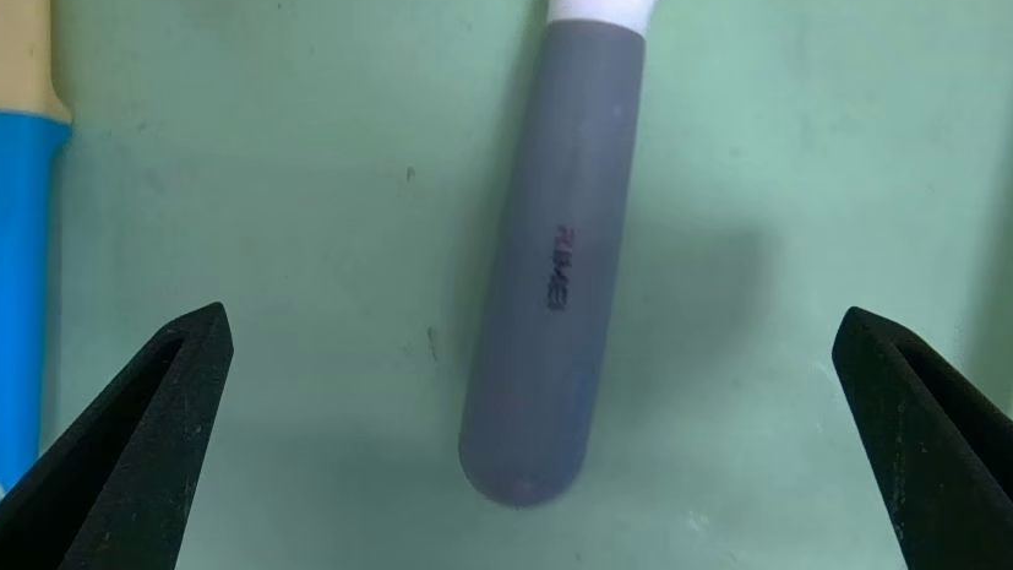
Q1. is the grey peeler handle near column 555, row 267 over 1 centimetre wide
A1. Yes

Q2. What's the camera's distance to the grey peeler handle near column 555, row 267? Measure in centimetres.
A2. 14.2 centimetres

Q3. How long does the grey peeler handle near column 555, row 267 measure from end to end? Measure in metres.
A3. 0.089 metres

